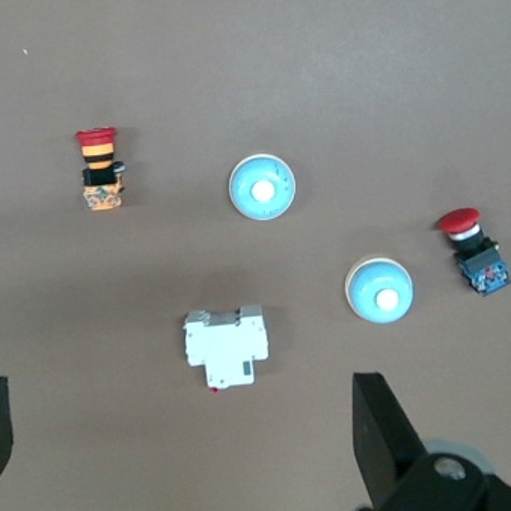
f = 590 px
Q1. If the red-capped button at (458, 222) were pushed sideways until it fit snugly against the white circuit breaker, which way would it travel in the photo, left or right? Return JSON.
A1. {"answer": "left"}

Q2. To move the red-capped button at (458, 222) farther from the middle of the picture, which way would it have to go, right or left? Return JSON.
A2. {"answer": "right"}

Q3. If this photo were flipped upside down, would the white circuit breaker appear below the red-capped button at (458, 222)? Return JSON.
A3. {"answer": "no"}

